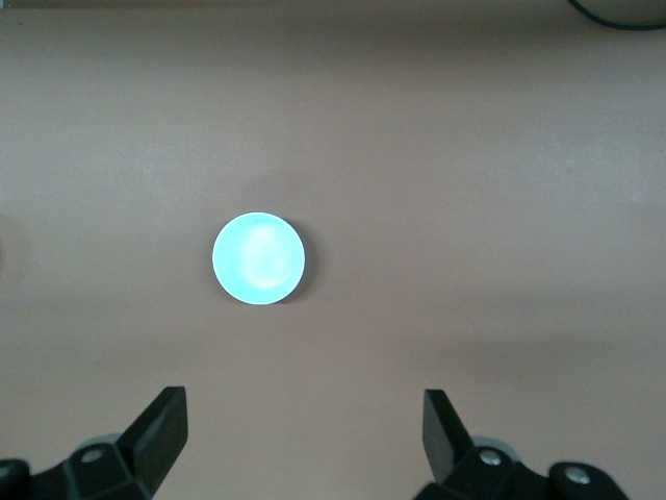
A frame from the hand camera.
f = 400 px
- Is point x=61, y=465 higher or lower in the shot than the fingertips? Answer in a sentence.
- Point x=61, y=465 is lower in the shot.
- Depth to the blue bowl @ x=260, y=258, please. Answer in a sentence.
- The blue bowl sits 0.55 m from the camera.
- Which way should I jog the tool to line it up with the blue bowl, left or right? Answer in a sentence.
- To bring the tool in line with the blue bowl, nudge it left.
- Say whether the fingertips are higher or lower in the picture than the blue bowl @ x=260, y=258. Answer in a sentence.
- The fingertips are lower in the picture.
